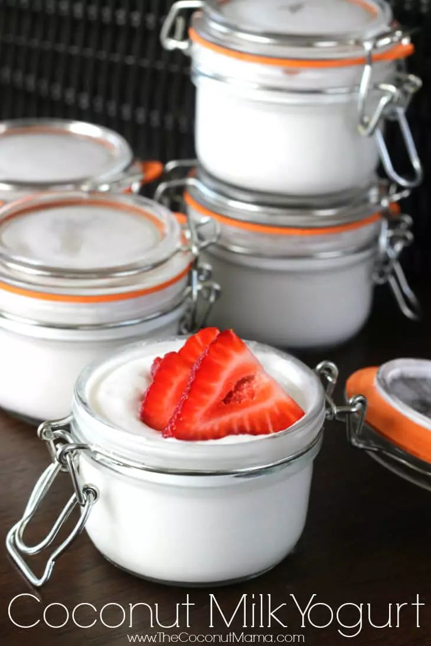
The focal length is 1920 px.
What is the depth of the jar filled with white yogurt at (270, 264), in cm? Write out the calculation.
Endpoints: (155, 197), (411, 225)
Actual size ≈ 9.9 cm
Size in the image = sqrt((411 - 155)^2 + (225 - 197)^2) = 258 px
Depth = focal length * actual size / size in the image = 1920 * 9.9 / 258 = 73.7 cm
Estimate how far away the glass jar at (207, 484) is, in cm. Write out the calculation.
Endpoints: (7, 549), (361, 399)
Actual size ≈ 12.0 cm
Size in the image = sqrt((361 - 7)^2 + (549 - 399)^2) = 384 px
Depth = focal length * actual size / size in the image = 1920 * 12.0 / 384 = 60.0 cm
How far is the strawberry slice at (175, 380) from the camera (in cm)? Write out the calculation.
Endpoints: (210, 327), (155, 430)
Actual size ≈ 3.8 cm
Size in the image = sqrt((210 - 155)^2 + (430 - 327)^2) = 117 px
Depth = focal length * actual size / size in the image = 1920 * 3.8 / 117 = 62.4 cm
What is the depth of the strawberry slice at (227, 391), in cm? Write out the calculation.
Endpoints: (176, 414), (303, 414)
Actual size ≈ 4.0 cm
Size in the image = 303 - 176 = 127 px
Depth = focal length * actual size / size in the image = 1920 * 4.0 / 127 = 60.5 cm
